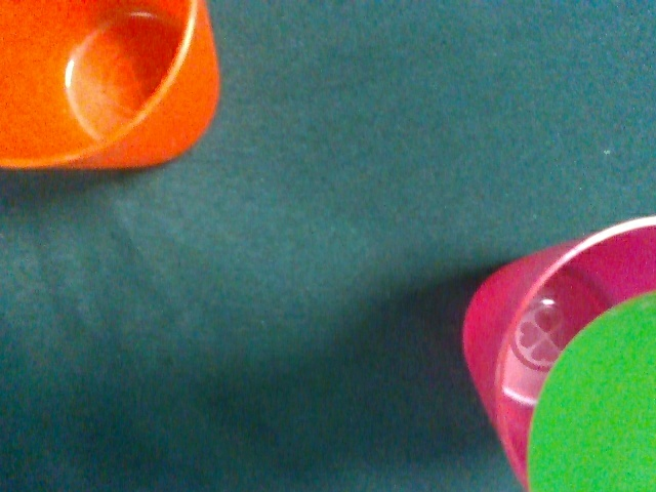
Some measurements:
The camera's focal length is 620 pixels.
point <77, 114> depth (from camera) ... 220 mm
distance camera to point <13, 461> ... 222 mm
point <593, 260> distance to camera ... 200 mm
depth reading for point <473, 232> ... 220 mm
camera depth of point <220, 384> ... 221 mm
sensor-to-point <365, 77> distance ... 221 mm
